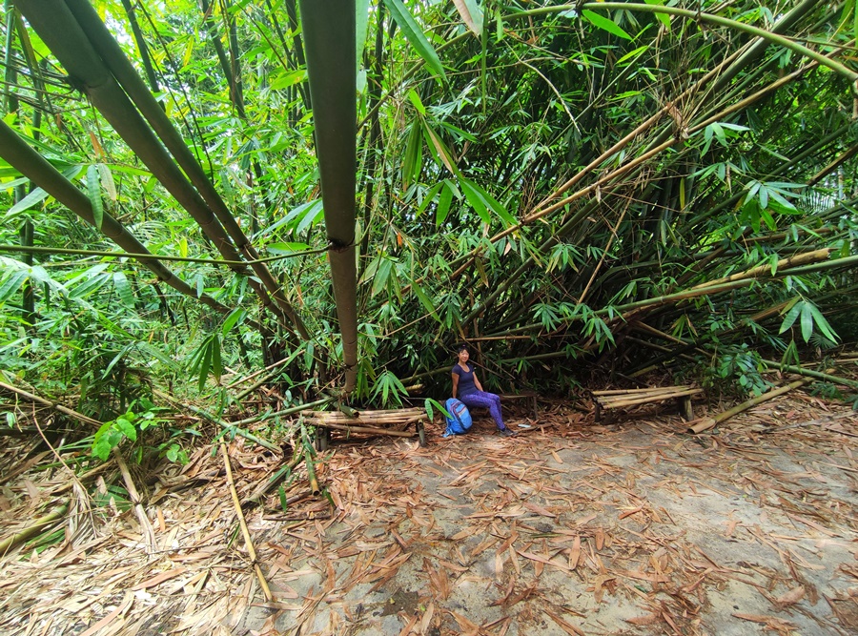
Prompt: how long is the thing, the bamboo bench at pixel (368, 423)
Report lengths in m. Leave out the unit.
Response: 1.34

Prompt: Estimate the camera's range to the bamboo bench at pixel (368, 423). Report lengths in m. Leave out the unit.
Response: 4.67

